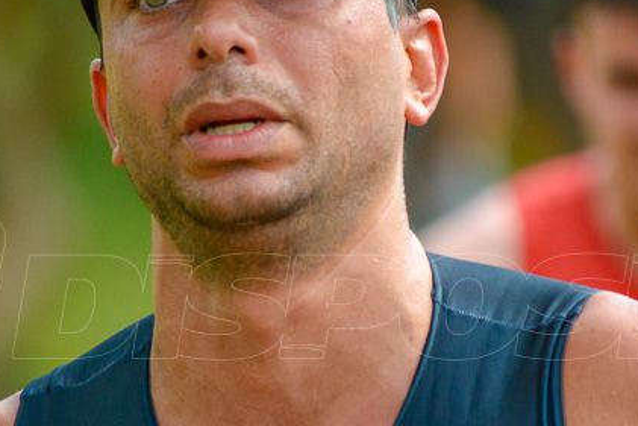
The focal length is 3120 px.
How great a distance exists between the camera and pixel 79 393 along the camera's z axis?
4.94 meters

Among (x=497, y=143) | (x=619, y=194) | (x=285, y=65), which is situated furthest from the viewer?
(x=497, y=143)

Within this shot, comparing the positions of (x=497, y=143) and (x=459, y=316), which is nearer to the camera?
(x=459, y=316)

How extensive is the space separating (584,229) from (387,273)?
4.16m

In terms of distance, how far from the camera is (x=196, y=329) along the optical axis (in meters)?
4.74

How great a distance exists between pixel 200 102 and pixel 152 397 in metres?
0.75

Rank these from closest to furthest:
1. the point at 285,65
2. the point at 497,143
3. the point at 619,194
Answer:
the point at 285,65 < the point at 619,194 < the point at 497,143

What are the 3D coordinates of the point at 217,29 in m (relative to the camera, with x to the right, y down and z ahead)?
(-0.14, -0.25, 4.26)

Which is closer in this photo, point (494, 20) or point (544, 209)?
point (544, 209)

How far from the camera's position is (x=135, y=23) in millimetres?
4496

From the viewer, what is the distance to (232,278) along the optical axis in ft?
14.9

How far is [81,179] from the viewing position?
32773 millimetres

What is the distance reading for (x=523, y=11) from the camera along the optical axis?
23496 millimetres

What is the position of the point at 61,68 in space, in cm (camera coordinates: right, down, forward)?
(-184, -103, 2238)

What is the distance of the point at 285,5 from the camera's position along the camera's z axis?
4.35 meters

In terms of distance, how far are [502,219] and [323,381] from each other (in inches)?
174

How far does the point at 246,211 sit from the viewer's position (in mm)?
4286

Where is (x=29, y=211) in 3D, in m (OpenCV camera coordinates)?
(-1.79, -0.01, 19.29)

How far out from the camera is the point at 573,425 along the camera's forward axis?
4.37 metres

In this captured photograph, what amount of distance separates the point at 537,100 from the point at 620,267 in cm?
1573

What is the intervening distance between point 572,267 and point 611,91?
1.74ft

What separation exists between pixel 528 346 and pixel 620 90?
4190 millimetres

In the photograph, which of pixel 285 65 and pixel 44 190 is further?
pixel 44 190
